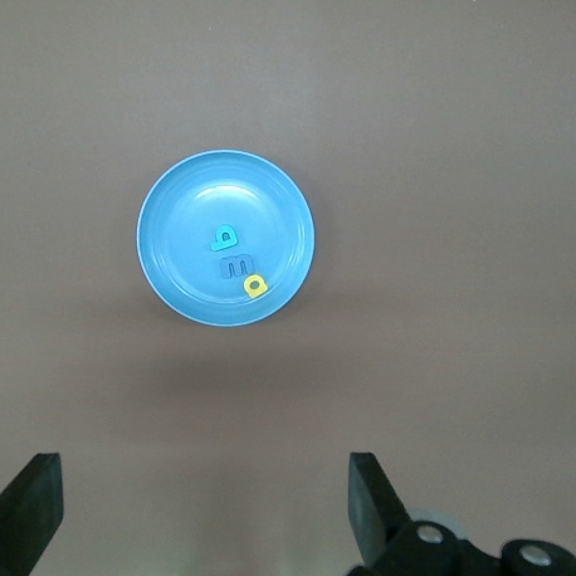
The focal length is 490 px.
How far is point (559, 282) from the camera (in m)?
0.57
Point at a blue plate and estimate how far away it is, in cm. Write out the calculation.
Position in the image: (227, 230)
Opposite edges: (137, 238), (313, 238)
Apparent span = 313 - 137 = 176 px
True span: about 19.6 cm
Depth = focal length * true span / apparent span = 490 * 19.6 / 176 = 54.6 cm
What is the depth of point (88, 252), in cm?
56.9
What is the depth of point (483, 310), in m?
0.58
